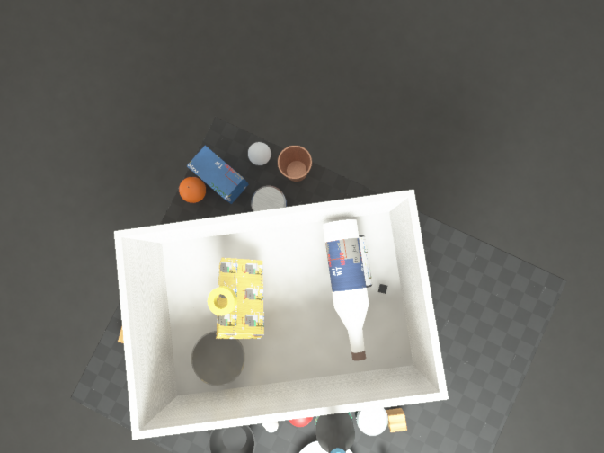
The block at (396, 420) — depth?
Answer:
Around 37.1 inches.
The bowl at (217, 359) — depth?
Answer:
Around 39.4 inches.
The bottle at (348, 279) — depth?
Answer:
Around 34.5 inches.
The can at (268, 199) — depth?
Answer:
Around 39.6 inches.
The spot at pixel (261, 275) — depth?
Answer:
Around 38.2 inches.
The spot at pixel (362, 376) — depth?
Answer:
Around 37.5 inches.
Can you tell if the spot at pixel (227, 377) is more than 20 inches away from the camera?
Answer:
Yes
